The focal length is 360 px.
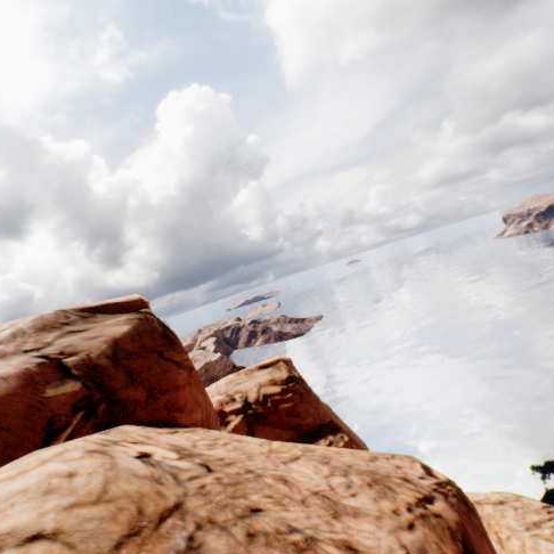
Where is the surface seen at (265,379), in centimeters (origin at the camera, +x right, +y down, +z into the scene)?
(-108, 829, 2867)

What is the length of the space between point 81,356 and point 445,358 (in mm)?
72967

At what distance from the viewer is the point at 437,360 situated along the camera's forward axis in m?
71.0

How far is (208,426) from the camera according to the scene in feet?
38.9

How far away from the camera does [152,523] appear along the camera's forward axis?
3.97 metres

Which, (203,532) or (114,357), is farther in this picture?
(114,357)

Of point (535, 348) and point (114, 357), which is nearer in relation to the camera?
point (114, 357)

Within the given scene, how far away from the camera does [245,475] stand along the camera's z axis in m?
6.27

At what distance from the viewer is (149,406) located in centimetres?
946

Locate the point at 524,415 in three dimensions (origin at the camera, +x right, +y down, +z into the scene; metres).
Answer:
(30.08, 17.29, 46.58)

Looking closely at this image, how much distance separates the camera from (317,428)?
26379 millimetres

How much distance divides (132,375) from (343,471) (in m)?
5.99

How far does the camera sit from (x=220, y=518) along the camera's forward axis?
4549mm

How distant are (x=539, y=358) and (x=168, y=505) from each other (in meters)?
70.4

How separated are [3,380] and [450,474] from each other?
45003 mm

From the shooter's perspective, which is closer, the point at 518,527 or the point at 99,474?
the point at 99,474

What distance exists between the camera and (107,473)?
477cm

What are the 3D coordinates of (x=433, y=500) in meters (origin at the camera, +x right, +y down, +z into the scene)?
(3.02, 4.42, 7.19)

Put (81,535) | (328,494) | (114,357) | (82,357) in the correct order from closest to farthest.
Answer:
1. (81,535)
2. (328,494)
3. (82,357)
4. (114,357)

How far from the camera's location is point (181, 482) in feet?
17.3

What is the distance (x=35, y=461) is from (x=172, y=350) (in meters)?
7.33

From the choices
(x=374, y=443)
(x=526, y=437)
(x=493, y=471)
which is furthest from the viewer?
(x=374, y=443)

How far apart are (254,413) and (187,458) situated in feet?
63.3
